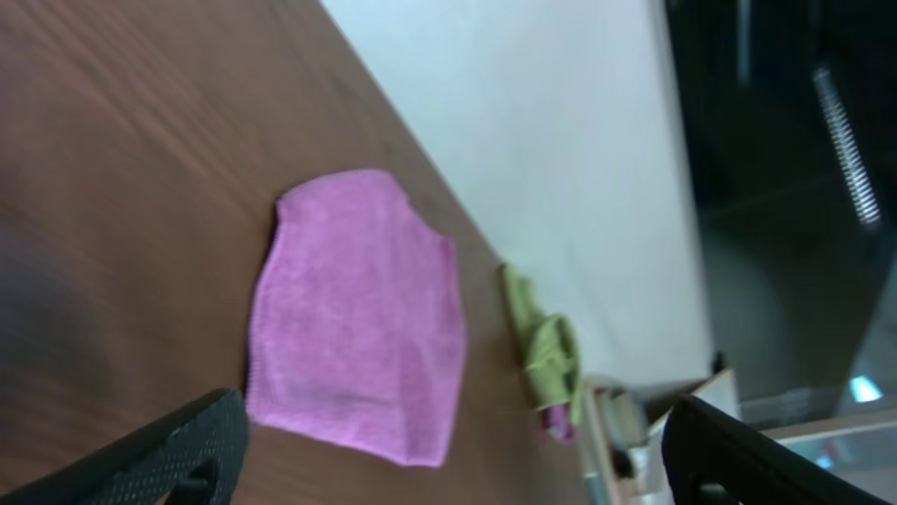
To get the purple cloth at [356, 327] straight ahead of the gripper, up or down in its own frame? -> Down.
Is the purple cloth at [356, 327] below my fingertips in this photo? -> Nope.
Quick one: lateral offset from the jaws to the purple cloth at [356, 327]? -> Left 8 cm.
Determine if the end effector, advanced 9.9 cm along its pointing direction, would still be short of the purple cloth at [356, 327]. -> Yep.
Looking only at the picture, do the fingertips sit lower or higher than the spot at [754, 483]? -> Higher.
